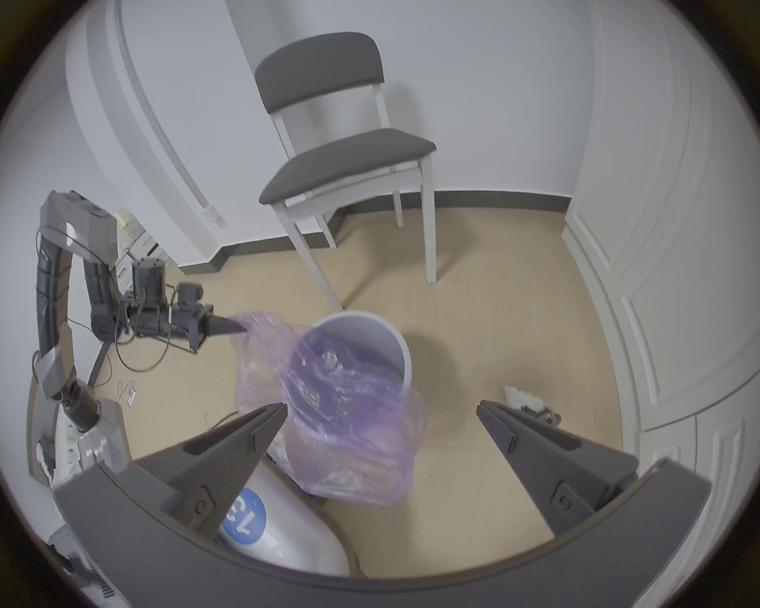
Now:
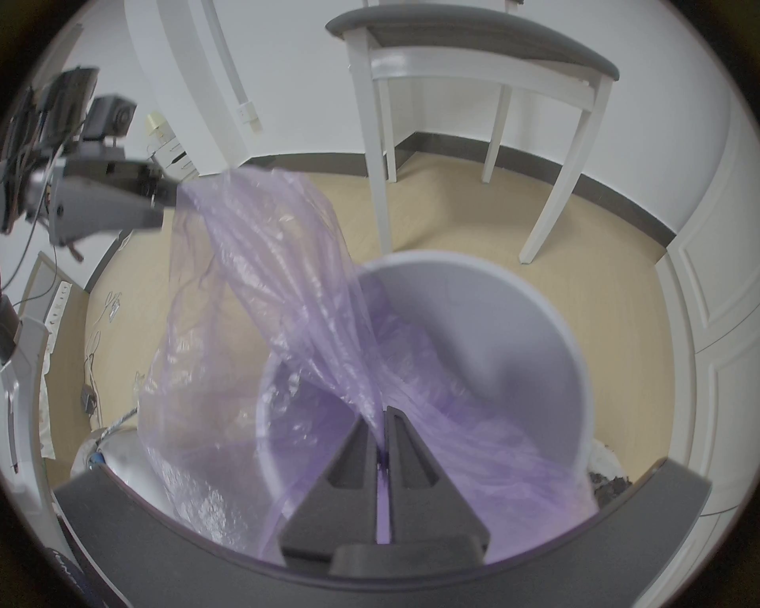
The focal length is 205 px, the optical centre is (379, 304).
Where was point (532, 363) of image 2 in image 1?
[395, 347]
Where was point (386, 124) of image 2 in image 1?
[316, 212]
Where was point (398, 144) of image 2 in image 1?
[329, 220]
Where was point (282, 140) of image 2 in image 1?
[243, 232]
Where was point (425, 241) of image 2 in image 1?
[362, 290]
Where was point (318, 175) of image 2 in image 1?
[279, 253]
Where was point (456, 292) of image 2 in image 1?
[356, 326]
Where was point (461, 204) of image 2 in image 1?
[384, 252]
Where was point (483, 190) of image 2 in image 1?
[399, 234]
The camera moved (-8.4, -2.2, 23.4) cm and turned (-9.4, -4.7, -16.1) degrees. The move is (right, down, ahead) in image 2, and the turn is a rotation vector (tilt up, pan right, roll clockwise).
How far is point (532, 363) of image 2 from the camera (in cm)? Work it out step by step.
In image 1: (395, 347)
Lens distortion: too large to triangulate
Estimated depth ≈ 14.5 cm
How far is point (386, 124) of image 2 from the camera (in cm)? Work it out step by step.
In image 1: (316, 212)
Lens distortion: too large to triangulate
Estimated depth ≈ 47.8 cm
